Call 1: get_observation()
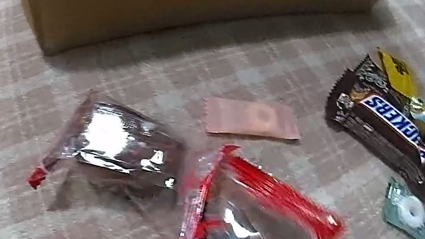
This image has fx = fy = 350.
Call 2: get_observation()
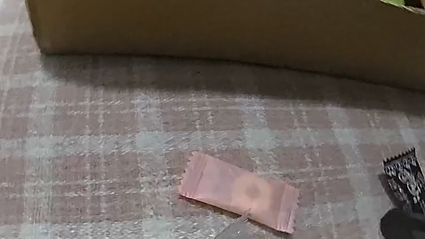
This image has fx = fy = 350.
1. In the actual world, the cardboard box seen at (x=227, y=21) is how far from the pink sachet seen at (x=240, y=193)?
Estimated: 7.5 cm.
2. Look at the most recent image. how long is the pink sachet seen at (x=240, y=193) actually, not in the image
It comes to about 4.8 cm.
